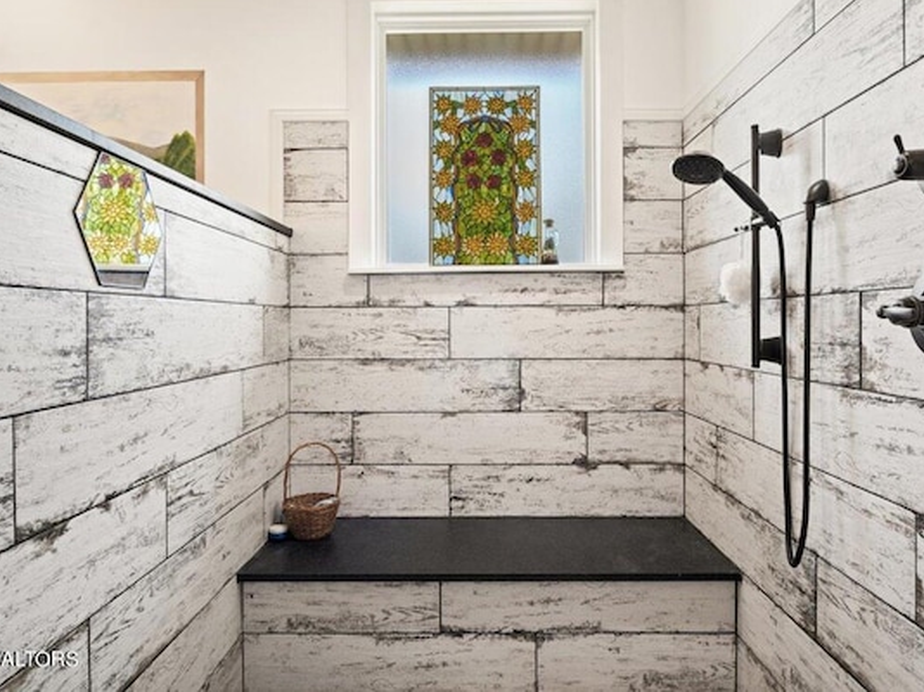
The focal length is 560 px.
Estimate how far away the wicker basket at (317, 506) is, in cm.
191.9
